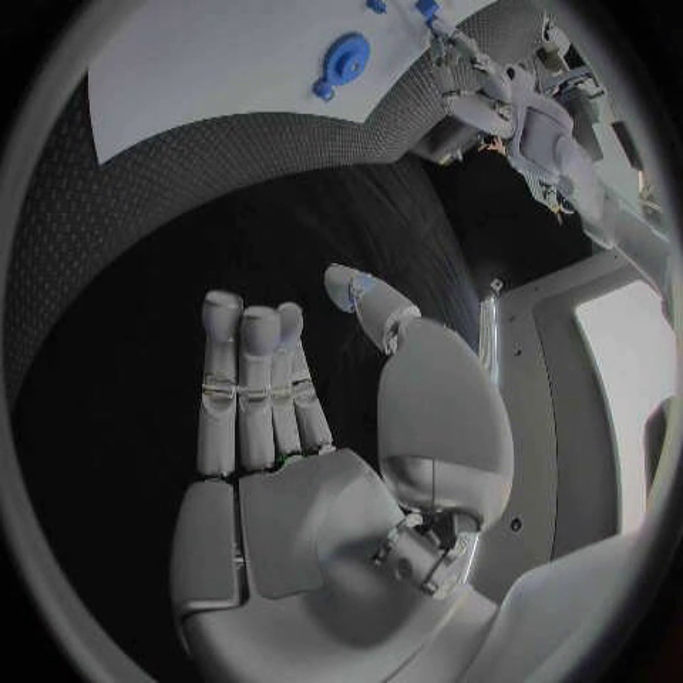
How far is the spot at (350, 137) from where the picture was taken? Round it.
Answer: 31 cm
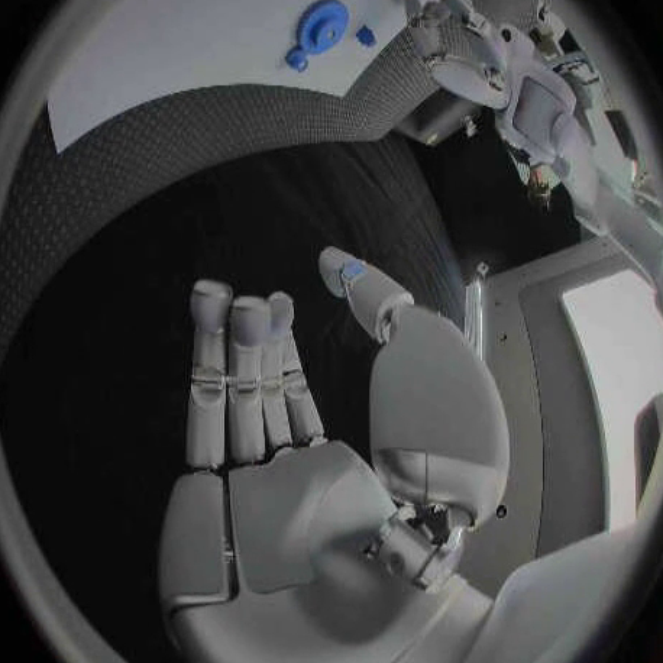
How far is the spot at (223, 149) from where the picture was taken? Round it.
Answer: 20 cm
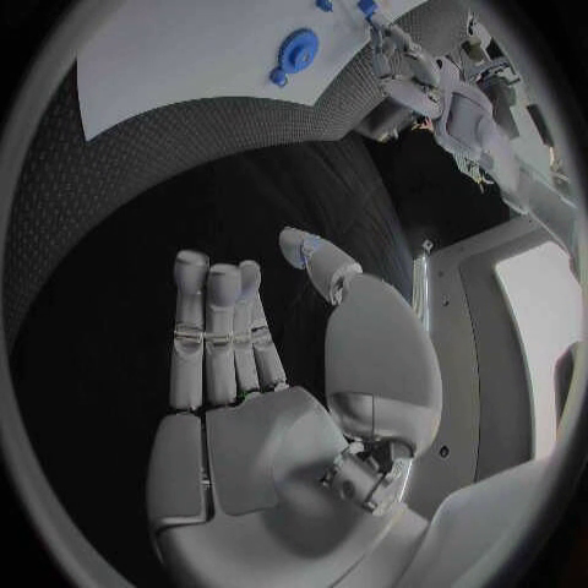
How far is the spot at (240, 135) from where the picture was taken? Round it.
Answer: 24 cm
